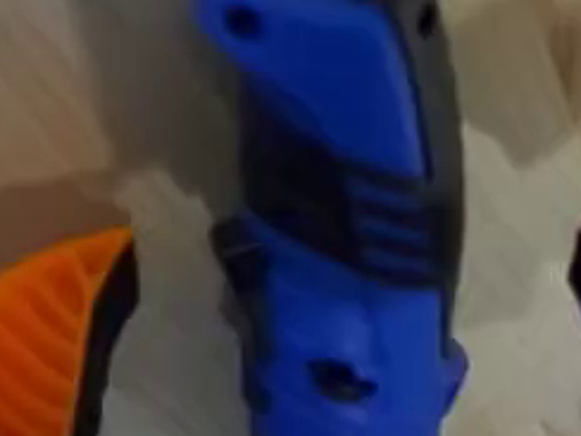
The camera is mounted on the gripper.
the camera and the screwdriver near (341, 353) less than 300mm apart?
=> Yes
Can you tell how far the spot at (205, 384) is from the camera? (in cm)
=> 24.2cm
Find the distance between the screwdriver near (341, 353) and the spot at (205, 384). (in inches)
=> 2.7in
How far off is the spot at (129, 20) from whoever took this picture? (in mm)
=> 177mm
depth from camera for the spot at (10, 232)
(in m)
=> 0.198m
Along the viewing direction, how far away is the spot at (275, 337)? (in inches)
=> 7.4in
